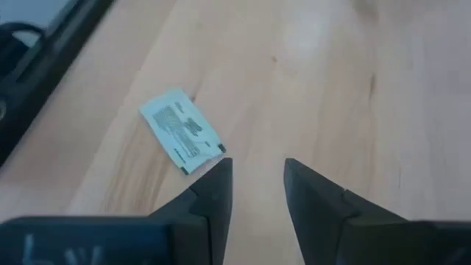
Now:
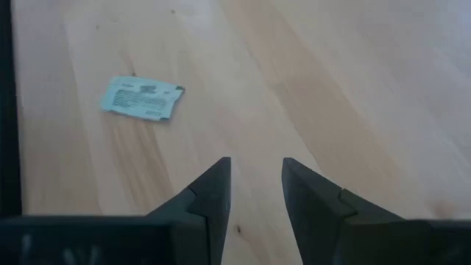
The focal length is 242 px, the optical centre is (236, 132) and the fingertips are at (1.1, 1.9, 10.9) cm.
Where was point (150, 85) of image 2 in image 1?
[197, 124]
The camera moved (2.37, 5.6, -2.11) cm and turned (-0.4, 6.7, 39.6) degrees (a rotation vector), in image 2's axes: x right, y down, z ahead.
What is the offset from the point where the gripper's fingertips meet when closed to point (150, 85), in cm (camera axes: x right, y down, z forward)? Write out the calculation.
Same point in image 1: (197, 124)
Lens distortion: small
Without the rotation = (197, 124) rotated by (0.4, -6.7, -39.6) degrees = (173, 159)
Disparity in y = 159 - 85 = 74 px
Pixels from centre = 159 - 132 = 27 px
Depth = (focal length × move down - pixels from centre × move ahead) / disparity = (242 × 5.6 - 27 × (-2.11)) / 74 = (1355.2 - (-56.97)) / 74 = 1412.17 / 74 = 19.1 cm
Right of the camera = (x - centre x) × depth / focal length = (150 - 236) × 19.1 / 242 = -6.8 cm
Down from the camera = (y - centre y) × depth / focal length = (85 - 132) × 19.1 / 242 = -3.7 cm
Offset = (right, down, depth) - fingertips = (-6.8, -3.7, 19.1) - (1.1, 1.9, 10.9) = (-7.9, -5.6, 8.2) cm
Between the fingers? no
